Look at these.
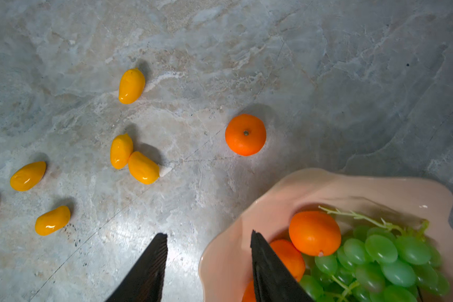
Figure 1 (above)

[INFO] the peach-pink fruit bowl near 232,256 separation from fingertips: 94 millimetres
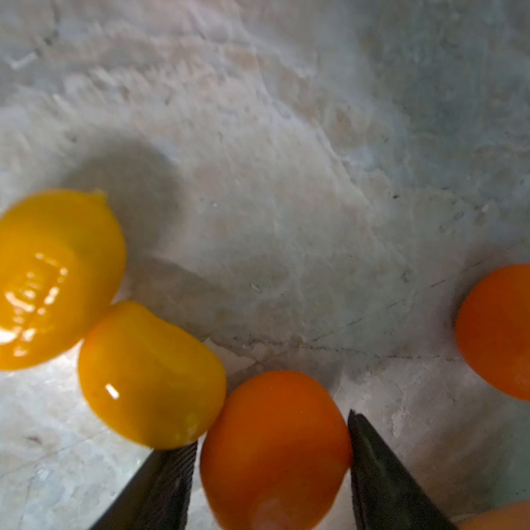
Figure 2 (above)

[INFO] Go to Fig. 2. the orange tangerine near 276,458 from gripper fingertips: 20 millimetres
